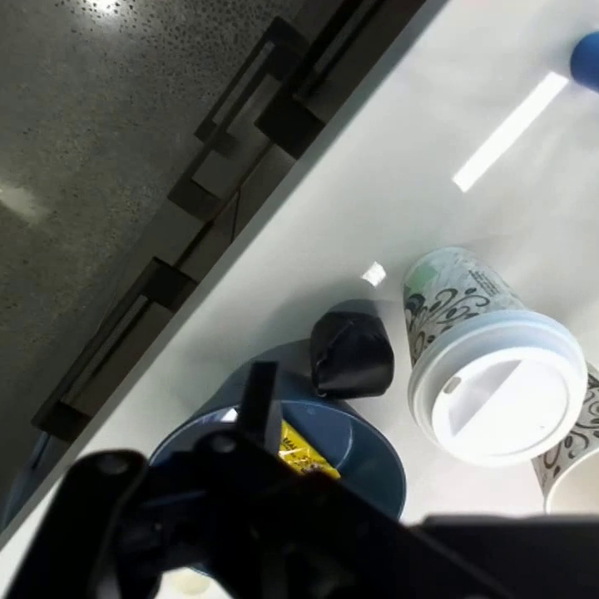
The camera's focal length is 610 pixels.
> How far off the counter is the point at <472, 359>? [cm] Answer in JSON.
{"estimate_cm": 12.6}
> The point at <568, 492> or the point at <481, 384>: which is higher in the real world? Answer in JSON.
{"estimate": "point at <481, 384>"}
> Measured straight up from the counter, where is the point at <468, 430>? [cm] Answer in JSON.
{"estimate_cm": 12.7}
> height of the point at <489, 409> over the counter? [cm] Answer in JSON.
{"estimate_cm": 12.6}
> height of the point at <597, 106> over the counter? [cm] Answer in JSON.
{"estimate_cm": 0.0}
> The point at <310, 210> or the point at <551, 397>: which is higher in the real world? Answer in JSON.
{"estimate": "point at <551, 397>"}
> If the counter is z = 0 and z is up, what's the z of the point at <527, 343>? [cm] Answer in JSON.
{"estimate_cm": 12.3}
